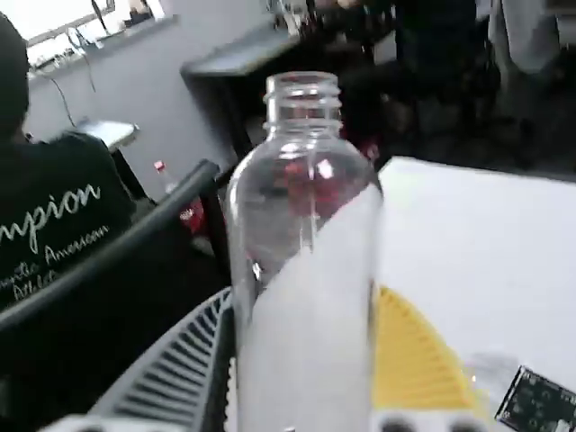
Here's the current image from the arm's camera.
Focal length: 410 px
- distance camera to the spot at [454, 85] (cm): 176.9
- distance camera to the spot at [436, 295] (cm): 52.9
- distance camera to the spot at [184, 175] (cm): 228.0
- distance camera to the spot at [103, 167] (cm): 80.5
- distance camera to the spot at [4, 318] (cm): 42.0
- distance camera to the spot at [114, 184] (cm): 82.5
